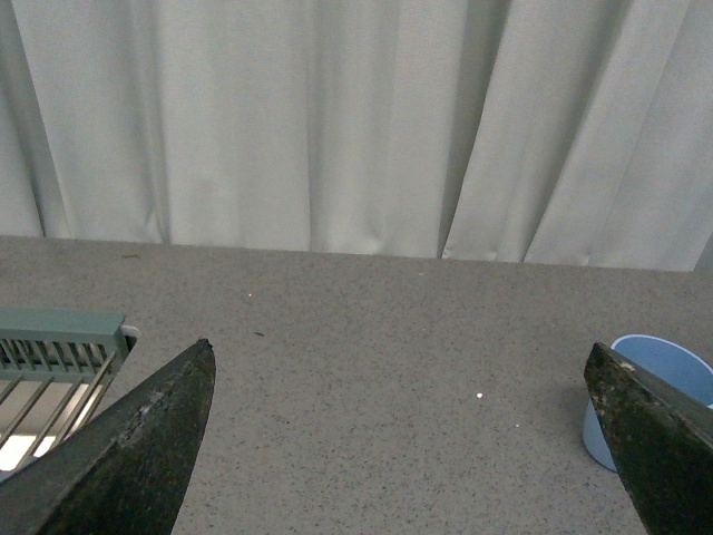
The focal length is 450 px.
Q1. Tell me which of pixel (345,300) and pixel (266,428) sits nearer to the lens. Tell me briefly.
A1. Of the two, pixel (345,300) and pixel (266,428), the one nearest the camera is pixel (266,428).

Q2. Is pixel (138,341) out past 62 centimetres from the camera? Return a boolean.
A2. false

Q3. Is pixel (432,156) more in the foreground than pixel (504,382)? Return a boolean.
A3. false

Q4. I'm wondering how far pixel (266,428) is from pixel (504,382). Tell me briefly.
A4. From pixel (504,382) to pixel (266,428) it is 24.7 centimetres.

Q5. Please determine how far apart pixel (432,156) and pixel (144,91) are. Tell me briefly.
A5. distance from pixel (432,156) to pixel (144,91) is roughly 37.3 centimetres

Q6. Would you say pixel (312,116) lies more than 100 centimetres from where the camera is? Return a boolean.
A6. false

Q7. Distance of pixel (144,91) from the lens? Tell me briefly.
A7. Looking through the camera, pixel (144,91) is about 55.2 centimetres away.

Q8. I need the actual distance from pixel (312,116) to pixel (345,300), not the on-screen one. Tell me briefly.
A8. The distance from pixel (312,116) to pixel (345,300) is 23.7 centimetres.

